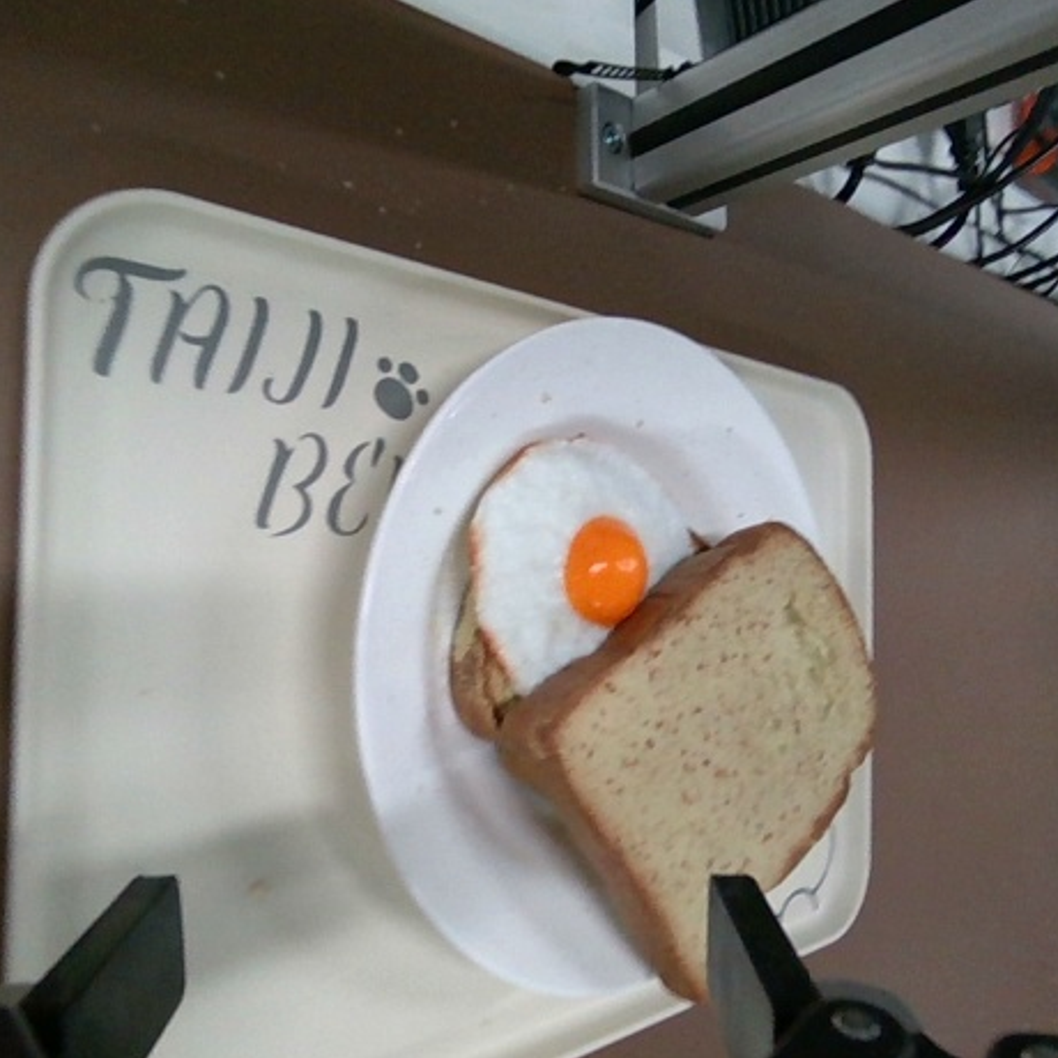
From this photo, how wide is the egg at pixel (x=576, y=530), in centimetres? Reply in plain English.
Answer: The span of the egg at pixel (x=576, y=530) from edge to edge is 6.3 cm.
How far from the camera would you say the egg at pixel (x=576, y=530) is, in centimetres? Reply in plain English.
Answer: The egg at pixel (x=576, y=530) sits 29.4 cm from the camera.
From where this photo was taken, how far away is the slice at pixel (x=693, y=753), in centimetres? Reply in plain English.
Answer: The depth of the slice at pixel (x=693, y=753) is 29.1 cm.
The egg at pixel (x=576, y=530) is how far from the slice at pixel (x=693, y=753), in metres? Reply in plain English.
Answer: A straight line from the slice at pixel (x=693, y=753) to the egg at pixel (x=576, y=530) would be 0.082 m long.
